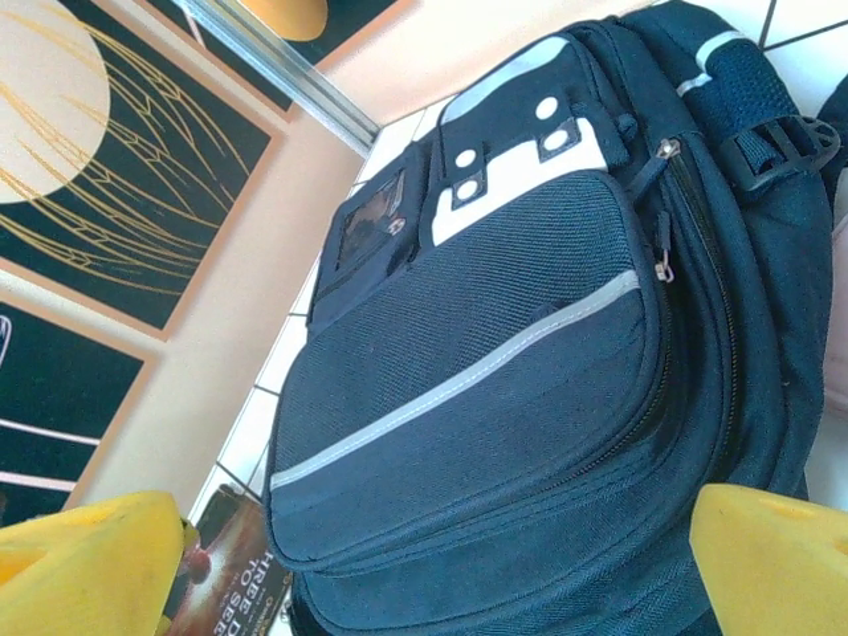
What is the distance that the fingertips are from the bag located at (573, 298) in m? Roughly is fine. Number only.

0.14

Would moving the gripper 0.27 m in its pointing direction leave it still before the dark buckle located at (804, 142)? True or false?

false

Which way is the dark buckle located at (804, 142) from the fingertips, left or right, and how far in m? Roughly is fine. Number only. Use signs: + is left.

-0.15

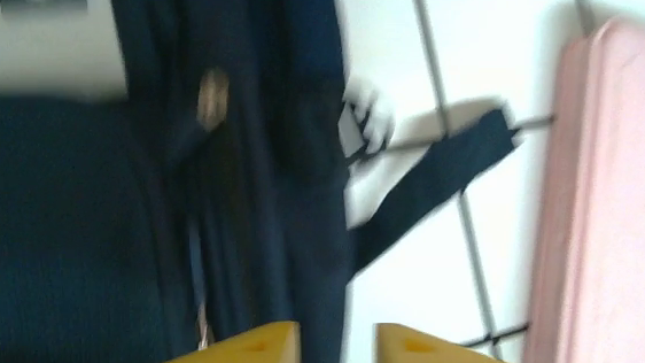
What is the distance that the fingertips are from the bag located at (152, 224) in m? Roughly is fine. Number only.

0.12

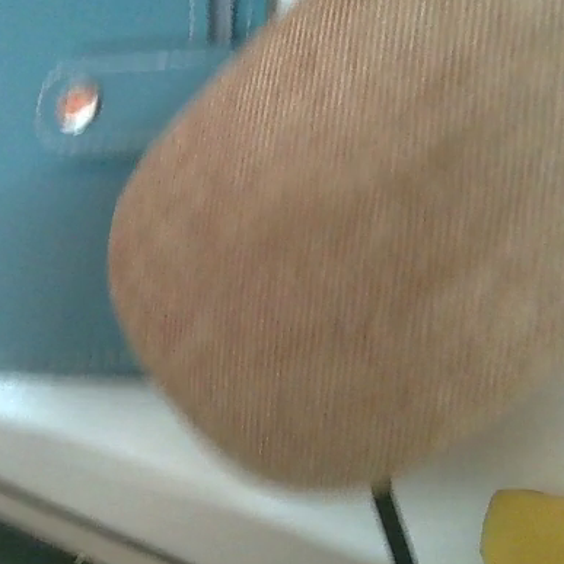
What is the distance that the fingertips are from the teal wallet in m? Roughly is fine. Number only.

0.09

